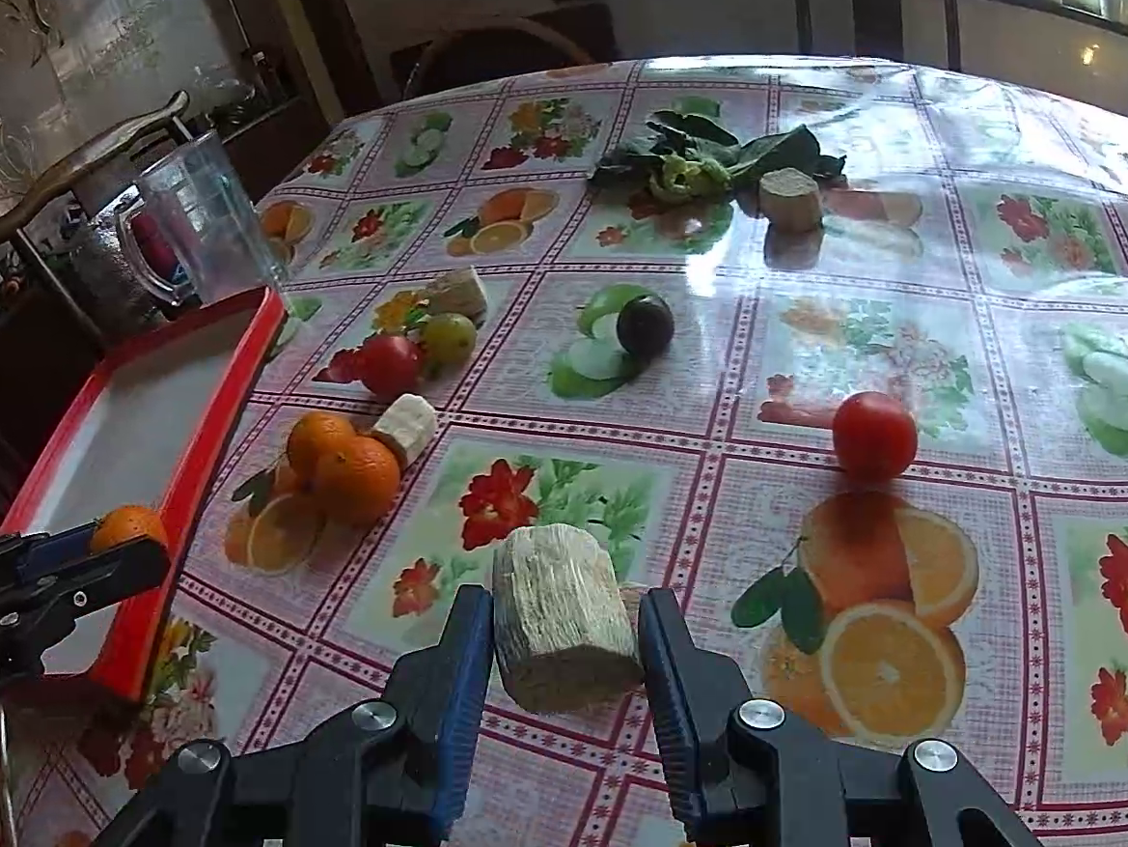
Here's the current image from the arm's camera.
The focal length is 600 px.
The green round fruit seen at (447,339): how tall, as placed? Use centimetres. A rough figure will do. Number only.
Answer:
2
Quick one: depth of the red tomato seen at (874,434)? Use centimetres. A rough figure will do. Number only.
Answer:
18
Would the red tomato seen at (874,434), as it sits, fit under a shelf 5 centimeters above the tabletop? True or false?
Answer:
True
